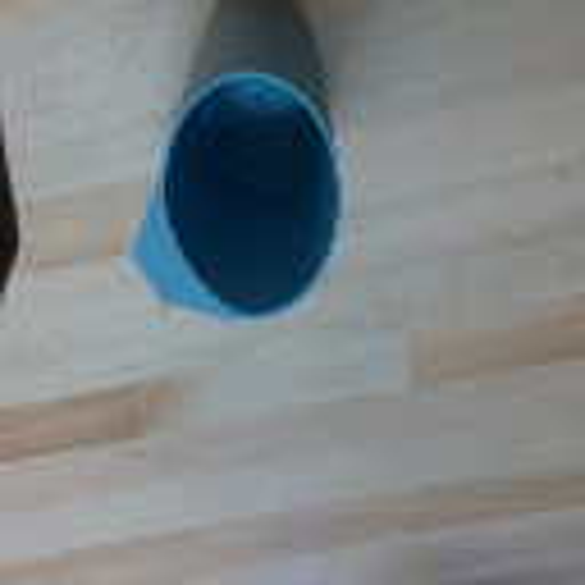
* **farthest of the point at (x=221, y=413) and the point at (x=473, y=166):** The point at (x=221, y=413).
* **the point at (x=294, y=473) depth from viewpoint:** 439 millimeters.
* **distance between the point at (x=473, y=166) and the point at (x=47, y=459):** 344 millimeters.
